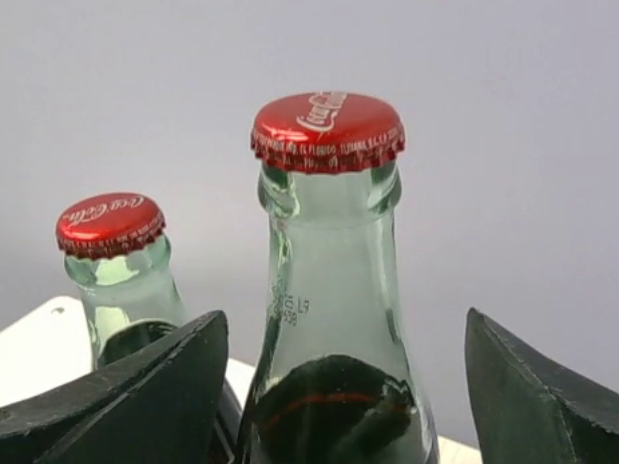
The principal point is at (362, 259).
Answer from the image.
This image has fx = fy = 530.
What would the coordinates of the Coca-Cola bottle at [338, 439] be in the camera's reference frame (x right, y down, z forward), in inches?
(-0.2, 1.7, 4.9)

